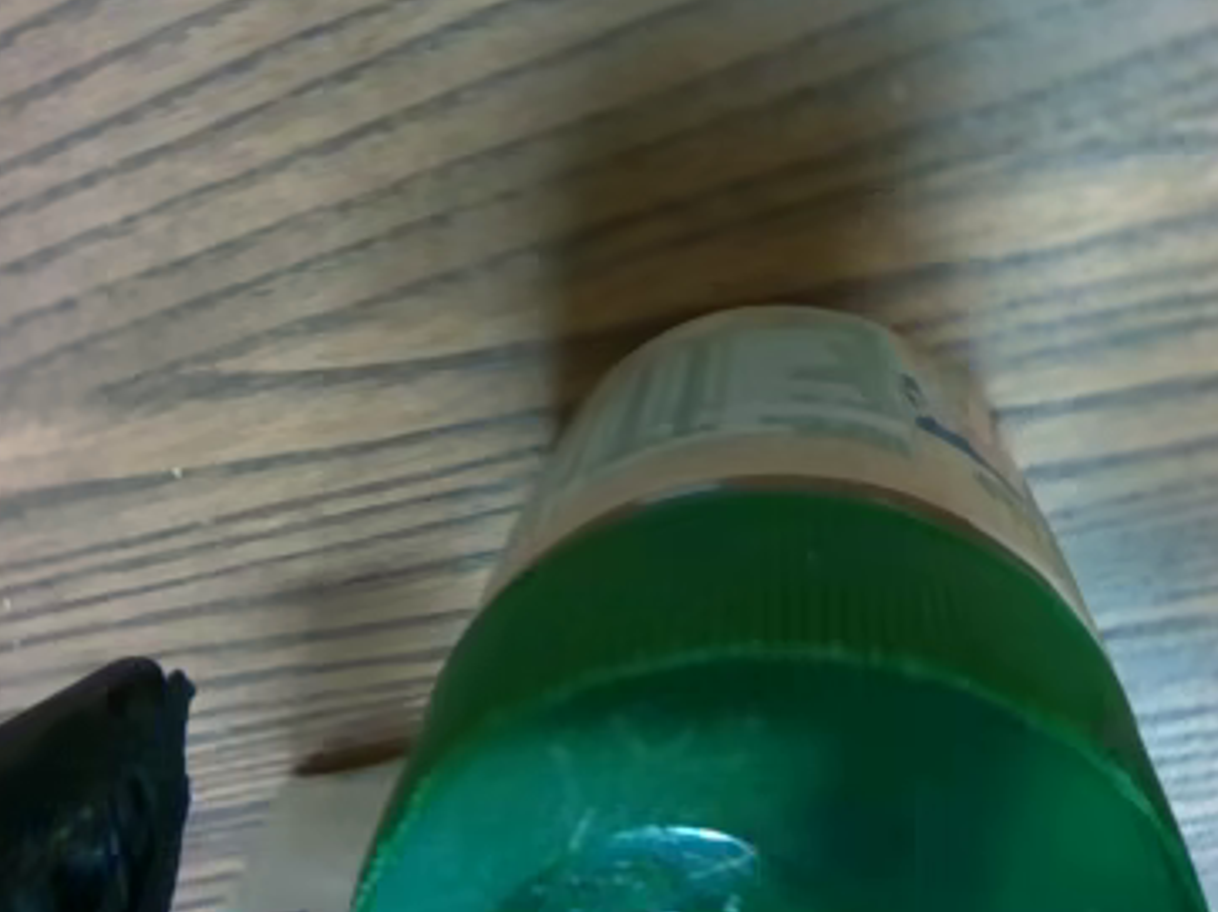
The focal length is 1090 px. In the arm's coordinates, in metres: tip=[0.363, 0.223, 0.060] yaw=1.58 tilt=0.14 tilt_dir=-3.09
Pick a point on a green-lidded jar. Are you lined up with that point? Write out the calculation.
Green-lidded jar: at (778, 721)
Going straight down, the gripper lands at: (748, 433)
Error right in the image ≈ 0.003 m
Error up in the image ≈ 0.016 m, ignoring height (the point only appears below the landing spot because of the viewpoint)
Image right, in the arm's axes = (cos(yaw), sin(yaw)) = (cos(1.58), sin(1.58)) = (-0.009, 1.000)
Image up, in the arm's axes = (-sin(yaw), cos(yaw)) = (-1.000, -0.009)
Move = error right × image right + error up × image up = 0.003 × (-0.009, 1.000) + 0.016 × (-1.000, -0.009) = (-0.016, 0.003) m
Goal = tip + move = (0.363, 0.223) + (-0.016, 0.003) = (0.347, 0.226) m
Length of the move = √((-0.016)² + 0.003²) = 0.016 m
Lined up (within 0.02 m)? 0.016 < 0.02, so yes
